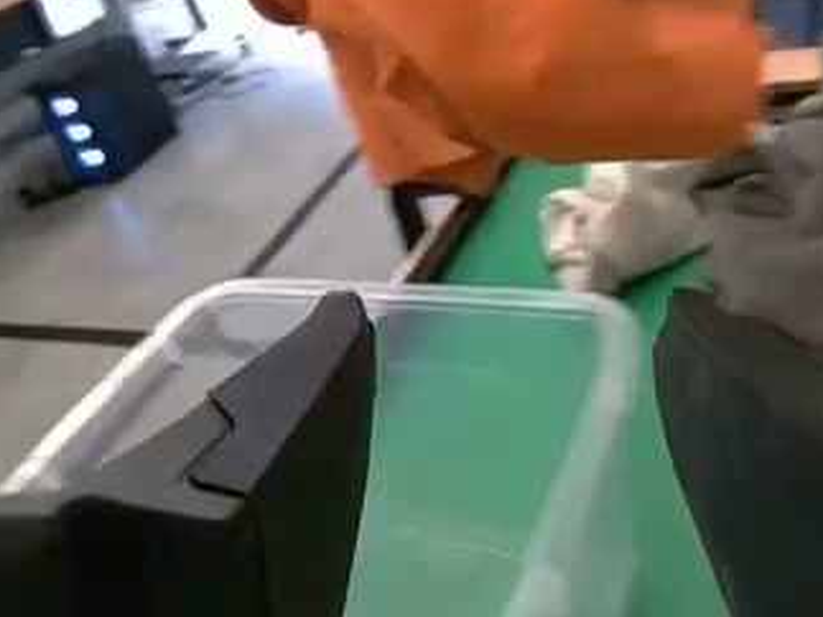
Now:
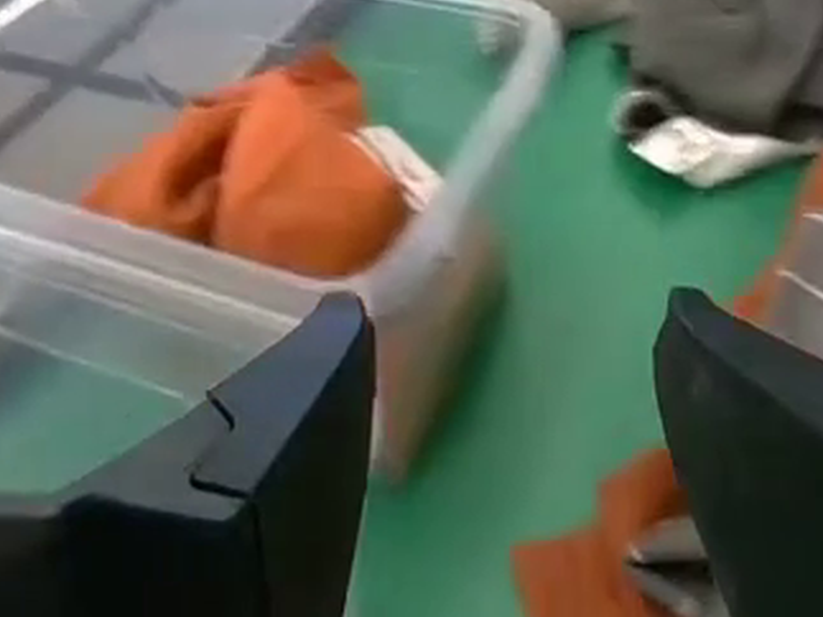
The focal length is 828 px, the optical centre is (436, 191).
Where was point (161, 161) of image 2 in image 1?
hidden
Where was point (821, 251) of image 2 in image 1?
out of view
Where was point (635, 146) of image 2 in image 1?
hidden
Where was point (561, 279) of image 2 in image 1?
[696, 561]
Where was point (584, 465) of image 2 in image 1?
out of view
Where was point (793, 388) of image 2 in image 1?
on the gripper
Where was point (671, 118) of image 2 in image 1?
hidden
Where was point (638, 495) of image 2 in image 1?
out of view
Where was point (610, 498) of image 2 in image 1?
out of view
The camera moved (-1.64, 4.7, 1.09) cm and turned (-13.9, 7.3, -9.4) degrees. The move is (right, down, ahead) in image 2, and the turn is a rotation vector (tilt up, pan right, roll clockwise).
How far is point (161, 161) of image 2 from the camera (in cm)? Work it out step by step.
In image 1: hidden, so can't triangulate
Depth by eye: about 33.3 cm
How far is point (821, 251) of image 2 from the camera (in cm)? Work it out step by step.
In image 1: out of view, so can't triangulate
Depth by eye: about 35.6 cm
